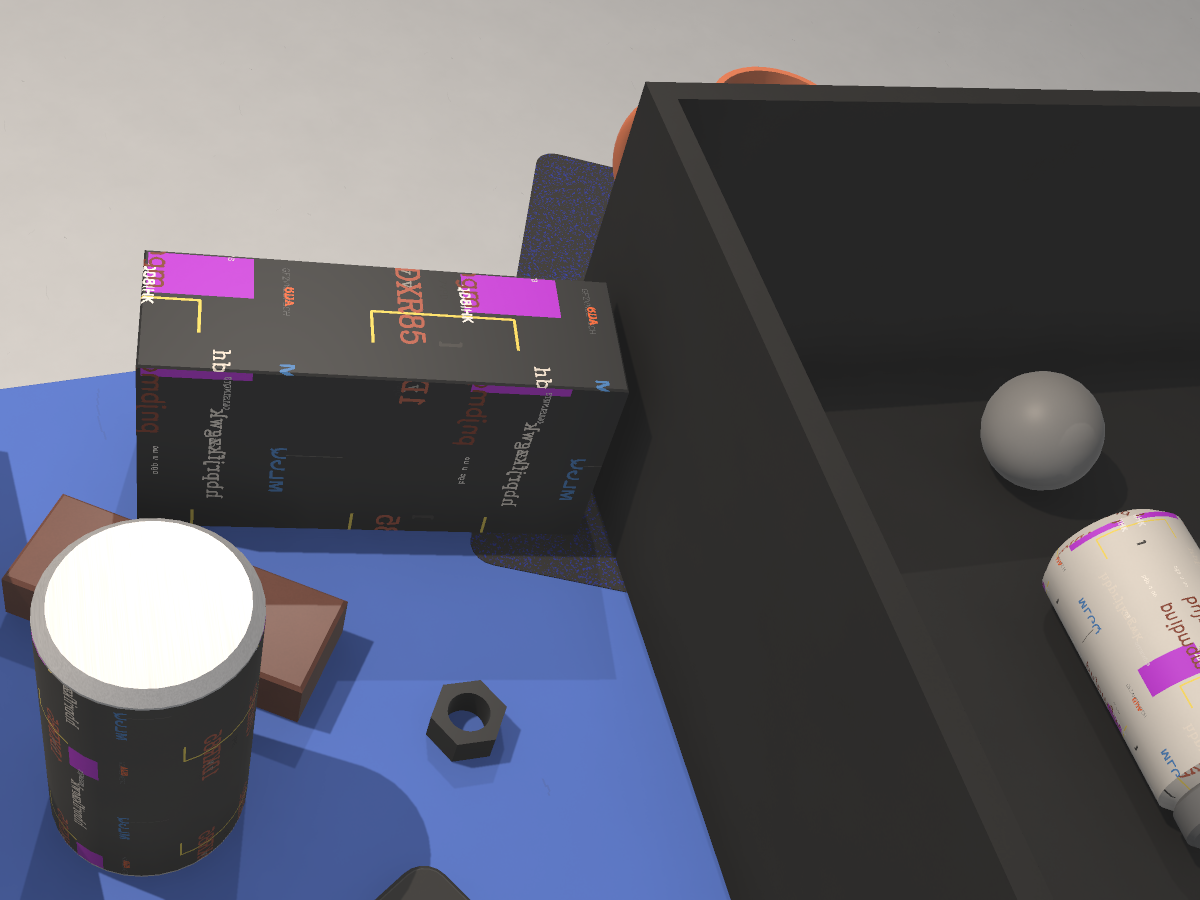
The depth of the box at [371, 396] is 542 mm.
Relative to the camera, the can at [147, 691] sits at a depth of 407 mm.
From where the picture was taken, the ball at [1042, 430] is about 669 mm away.
Between the spot at pixel [1020, 79] and the spot at pixel [270, 672], the one that comes first in depth is the spot at pixel [270, 672].
From the camera's viewpoint, the closer of the spot at pixel [974, 57] and the nut at [475, 704] is the nut at [475, 704].
Between the box at [371, 396] and the spot at pixel [289, 659], the distance is 101 mm.
In this image, the depth of the spot at pixel [1113, 787] is roughly 609 mm.
